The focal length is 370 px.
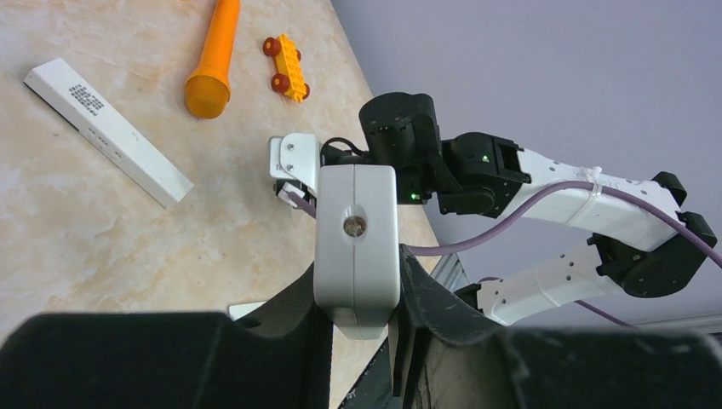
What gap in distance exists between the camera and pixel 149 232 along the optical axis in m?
0.349

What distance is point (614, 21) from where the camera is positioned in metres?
0.671

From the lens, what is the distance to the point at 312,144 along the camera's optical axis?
1.182 ft

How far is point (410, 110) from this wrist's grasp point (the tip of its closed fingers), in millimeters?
220

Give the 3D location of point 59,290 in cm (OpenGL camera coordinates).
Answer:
(-23.7, -6.6, -27.9)

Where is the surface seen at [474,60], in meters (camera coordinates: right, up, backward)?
(0.234, 0.312, -0.797)

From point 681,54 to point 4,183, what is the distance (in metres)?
0.940

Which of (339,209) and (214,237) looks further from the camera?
(214,237)

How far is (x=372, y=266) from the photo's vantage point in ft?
0.284

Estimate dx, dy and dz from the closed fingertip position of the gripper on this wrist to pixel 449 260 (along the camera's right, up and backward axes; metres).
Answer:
(0.204, -0.118, -0.758)

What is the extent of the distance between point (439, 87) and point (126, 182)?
683 mm

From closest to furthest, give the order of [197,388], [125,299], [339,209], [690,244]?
1. [197,388]
2. [339,209]
3. [125,299]
4. [690,244]

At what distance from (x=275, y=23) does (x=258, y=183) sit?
1.062 ft

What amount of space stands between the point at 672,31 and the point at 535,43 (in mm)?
219

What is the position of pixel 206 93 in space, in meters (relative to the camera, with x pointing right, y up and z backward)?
(-0.181, 0.125, -0.413)

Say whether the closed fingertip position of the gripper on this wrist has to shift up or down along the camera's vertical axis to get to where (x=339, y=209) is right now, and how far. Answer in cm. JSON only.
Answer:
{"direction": "up", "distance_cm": 1.8}

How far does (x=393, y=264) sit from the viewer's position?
87mm

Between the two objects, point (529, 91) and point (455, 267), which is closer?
point (529, 91)

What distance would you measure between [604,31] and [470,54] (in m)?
0.248

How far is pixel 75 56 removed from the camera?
34.4 centimetres

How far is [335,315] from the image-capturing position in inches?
3.73

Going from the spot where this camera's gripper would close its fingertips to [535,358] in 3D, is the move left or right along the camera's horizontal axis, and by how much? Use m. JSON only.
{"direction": "right", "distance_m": 0.017}

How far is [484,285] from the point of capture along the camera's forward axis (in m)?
0.593

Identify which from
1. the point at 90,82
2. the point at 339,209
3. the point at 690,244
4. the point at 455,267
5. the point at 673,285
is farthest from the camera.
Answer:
the point at 455,267

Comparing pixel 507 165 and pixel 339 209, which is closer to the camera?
pixel 339 209

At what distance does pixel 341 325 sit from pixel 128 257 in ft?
0.984

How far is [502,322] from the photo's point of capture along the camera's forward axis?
1.859 ft
